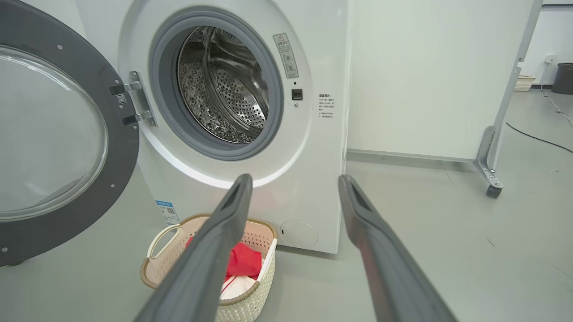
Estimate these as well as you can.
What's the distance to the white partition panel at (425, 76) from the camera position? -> 771 mm.
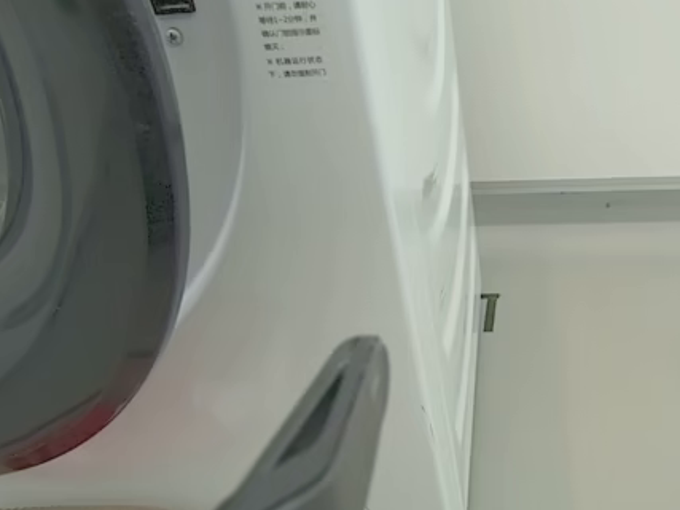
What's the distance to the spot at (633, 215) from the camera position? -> 992 mm.
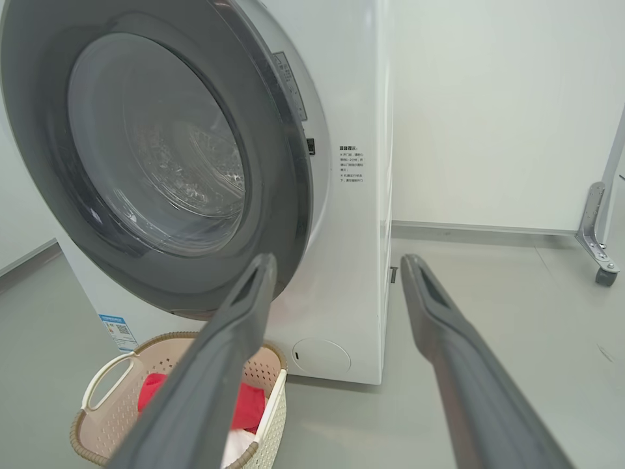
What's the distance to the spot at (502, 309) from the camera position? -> 719 mm.
